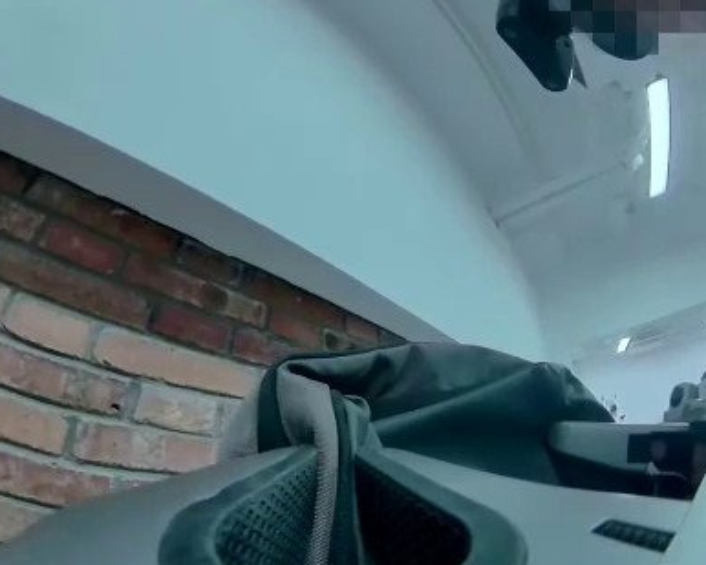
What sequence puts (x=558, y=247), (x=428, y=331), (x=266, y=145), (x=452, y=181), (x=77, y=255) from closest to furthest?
(x=77, y=255) → (x=266, y=145) → (x=428, y=331) → (x=452, y=181) → (x=558, y=247)

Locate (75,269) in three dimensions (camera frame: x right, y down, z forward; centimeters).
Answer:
(-35.0, -2.7, 25.9)

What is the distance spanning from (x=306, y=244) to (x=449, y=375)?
0.281 meters

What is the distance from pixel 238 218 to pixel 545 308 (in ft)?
11.757

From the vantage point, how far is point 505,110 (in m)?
1.661

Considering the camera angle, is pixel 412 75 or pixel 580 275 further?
pixel 580 275

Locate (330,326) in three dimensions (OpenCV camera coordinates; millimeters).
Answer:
(-47, 90, 560)

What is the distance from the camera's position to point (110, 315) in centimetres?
27.6

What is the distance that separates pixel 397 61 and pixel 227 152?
165.4 centimetres

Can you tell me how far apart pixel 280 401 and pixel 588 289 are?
3797 millimetres

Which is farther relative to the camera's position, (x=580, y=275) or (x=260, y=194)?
(x=580, y=275)

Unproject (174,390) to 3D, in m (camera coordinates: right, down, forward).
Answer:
(-0.233, 0.138, 0.302)

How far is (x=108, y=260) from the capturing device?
296mm

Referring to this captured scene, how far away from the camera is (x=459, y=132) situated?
182.4cm

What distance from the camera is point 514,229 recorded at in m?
2.304

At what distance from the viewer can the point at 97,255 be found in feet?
0.940

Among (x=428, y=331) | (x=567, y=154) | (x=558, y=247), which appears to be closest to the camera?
(x=428, y=331)

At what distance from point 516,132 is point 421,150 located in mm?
1214

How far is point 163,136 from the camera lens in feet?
0.910

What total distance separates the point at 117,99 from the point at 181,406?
1.316 feet

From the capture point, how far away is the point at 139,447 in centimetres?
24.1

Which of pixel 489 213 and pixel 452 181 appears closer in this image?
pixel 452 181

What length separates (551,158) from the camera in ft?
6.339
